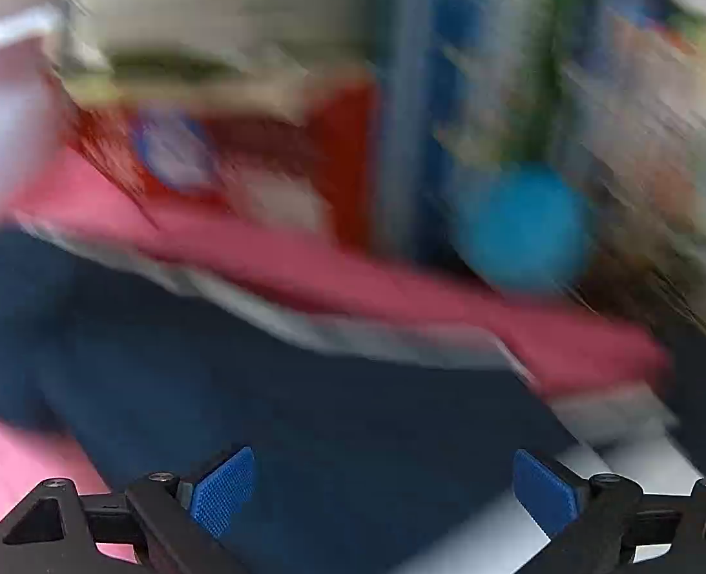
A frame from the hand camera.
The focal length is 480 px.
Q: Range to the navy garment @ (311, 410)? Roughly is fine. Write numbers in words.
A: Twenty-eight centimetres.
